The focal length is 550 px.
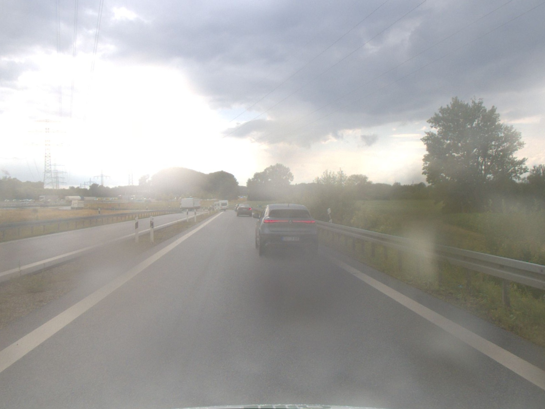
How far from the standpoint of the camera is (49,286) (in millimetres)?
10095

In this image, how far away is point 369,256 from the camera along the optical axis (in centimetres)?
1638

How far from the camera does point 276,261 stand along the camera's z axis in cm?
1509

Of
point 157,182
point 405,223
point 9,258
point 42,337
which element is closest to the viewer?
point 42,337

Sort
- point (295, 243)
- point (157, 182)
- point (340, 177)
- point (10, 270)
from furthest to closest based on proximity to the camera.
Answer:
point (340, 177) > point (157, 182) > point (295, 243) > point (10, 270)

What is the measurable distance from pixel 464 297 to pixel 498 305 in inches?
37.8

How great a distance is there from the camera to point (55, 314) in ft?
24.4

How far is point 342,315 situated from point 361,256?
8812 mm

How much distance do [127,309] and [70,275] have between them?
4.85 metres

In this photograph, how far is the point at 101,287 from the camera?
32.6 ft

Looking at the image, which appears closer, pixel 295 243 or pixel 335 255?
pixel 295 243

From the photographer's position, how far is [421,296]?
9429 millimetres

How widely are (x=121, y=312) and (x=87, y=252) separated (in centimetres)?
1128

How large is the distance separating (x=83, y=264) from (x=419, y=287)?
8977mm

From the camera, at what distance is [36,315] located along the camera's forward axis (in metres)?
7.11

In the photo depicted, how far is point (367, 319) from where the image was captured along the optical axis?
744 cm

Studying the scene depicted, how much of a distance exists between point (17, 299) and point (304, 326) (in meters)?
5.37

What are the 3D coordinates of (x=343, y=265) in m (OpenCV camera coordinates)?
(1.81, 1.48, 14.05)

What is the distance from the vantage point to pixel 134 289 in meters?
10.0

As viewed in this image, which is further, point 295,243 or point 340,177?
point 340,177

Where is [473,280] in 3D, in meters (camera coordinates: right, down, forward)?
(3.77, 1.36, 10.41)

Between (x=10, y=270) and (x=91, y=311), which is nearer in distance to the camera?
(x=91, y=311)

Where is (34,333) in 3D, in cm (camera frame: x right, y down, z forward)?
(-280, 145, 642)
